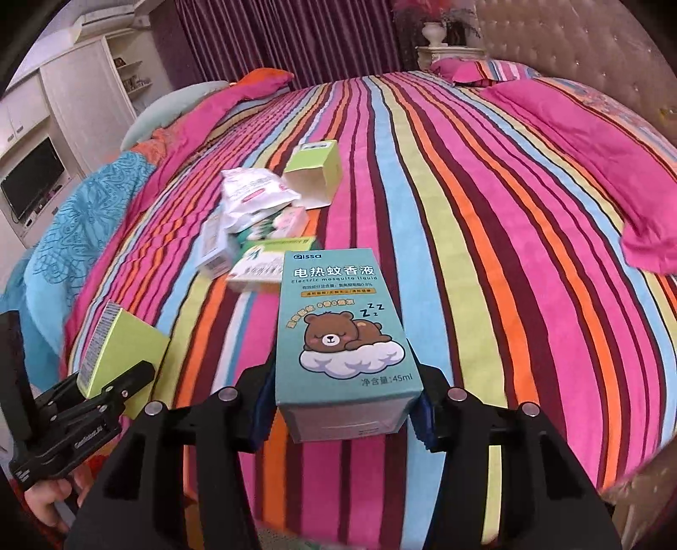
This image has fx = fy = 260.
* **estimated depth of the surface at (x=527, y=346):** 5.9 inches
* **the surface at (x=392, y=419) camera distance:** 3.5 inches
* **further back: the surface at (x=520, y=312) or the surface at (x=303, y=364):** the surface at (x=520, y=312)
* **range the surface at (x=259, y=111) to the surface at (x=202, y=395):** 45.2 inches
